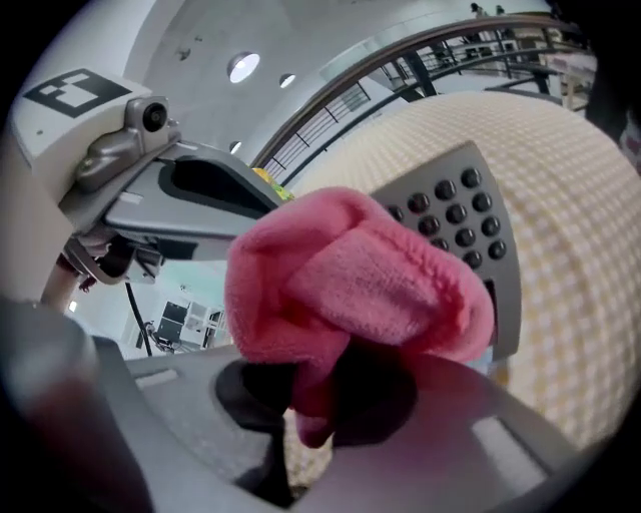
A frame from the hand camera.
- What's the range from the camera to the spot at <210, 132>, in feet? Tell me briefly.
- Its depth is about 11.5ft.
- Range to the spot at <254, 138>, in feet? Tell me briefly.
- About 15.9ft.
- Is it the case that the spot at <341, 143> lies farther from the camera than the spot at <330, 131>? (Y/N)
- N
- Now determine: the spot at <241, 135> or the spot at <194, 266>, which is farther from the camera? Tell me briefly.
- Farther: the spot at <241, 135>
